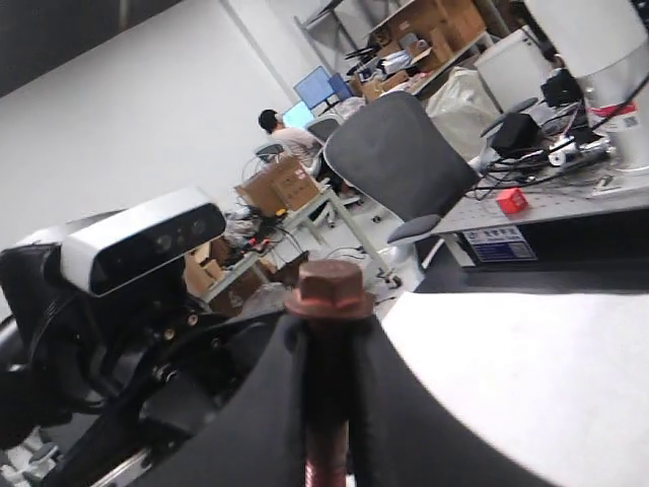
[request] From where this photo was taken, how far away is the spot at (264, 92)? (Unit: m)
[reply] 4.018
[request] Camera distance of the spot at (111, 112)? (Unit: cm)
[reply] 349.1
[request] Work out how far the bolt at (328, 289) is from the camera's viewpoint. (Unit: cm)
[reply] 10.1
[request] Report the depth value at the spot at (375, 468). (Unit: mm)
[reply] 66
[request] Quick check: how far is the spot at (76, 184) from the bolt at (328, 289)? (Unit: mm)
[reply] 3658
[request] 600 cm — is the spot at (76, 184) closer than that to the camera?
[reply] yep
